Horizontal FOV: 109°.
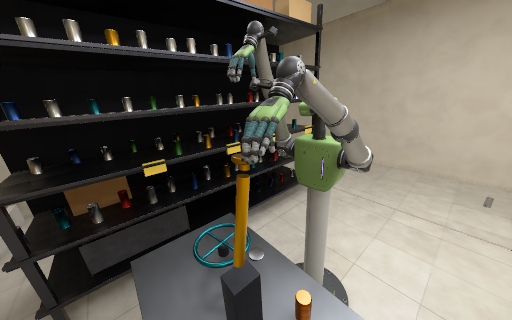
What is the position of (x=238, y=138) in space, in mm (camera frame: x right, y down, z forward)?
(-201, -247, 2102)

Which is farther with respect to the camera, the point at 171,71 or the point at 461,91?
the point at 461,91

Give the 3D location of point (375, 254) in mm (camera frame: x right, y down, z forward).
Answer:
(1215, 961, 1858)

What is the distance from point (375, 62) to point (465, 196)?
9.159ft

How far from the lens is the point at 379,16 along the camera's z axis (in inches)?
136.73

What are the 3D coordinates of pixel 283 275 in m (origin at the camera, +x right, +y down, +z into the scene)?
(0.122, 0.513, 0.812)

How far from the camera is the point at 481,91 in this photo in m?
2.779

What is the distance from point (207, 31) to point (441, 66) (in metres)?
3.748

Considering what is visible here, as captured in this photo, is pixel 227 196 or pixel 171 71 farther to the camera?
pixel 227 196

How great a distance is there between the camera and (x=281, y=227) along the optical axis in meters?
2.308

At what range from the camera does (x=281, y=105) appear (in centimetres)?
41.0

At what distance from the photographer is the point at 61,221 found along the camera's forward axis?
1.370 metres

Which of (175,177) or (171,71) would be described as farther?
(175,177)

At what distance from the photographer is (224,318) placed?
66.5 cm

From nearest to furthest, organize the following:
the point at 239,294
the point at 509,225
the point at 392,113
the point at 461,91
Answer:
the point at 239,294
the point at 509,225
the point at 461,91
the point at 392,113

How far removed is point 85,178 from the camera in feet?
3.966

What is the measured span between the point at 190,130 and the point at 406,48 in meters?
4.026

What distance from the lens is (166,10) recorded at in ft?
5.237

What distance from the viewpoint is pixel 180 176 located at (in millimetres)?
2236

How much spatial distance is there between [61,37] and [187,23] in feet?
3.437

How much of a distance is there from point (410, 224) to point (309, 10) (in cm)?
291.2

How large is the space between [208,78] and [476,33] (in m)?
3.946

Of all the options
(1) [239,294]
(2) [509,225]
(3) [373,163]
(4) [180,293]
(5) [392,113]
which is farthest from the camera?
(3) [373,163]
